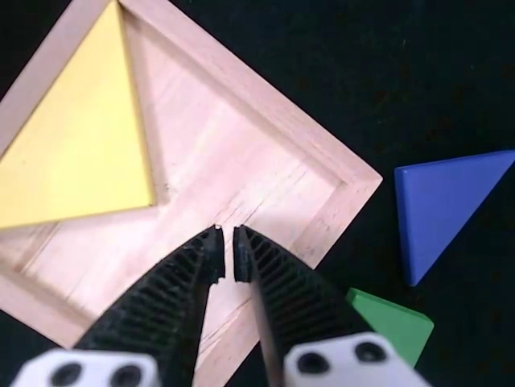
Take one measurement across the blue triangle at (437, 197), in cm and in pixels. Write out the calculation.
Real span ~ 3.5 cm
Edge pixels: (398, 167), (467, 221)
Span in the image = sqrt((467 - 398)**2 + (221 - 167)**2) = 88 px
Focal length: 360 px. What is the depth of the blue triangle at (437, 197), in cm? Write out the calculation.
Depth = focal length * real span / span in the image = 360 * 3.5 / 88 = 14.3 cm
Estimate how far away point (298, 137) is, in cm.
13.5
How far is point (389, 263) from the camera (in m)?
0.15
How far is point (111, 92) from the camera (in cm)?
12.4
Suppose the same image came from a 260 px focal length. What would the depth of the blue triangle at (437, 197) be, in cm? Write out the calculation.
Depth = focal length * real span / span in the image = 260 * 3.5 / 88 = 10.3 cm
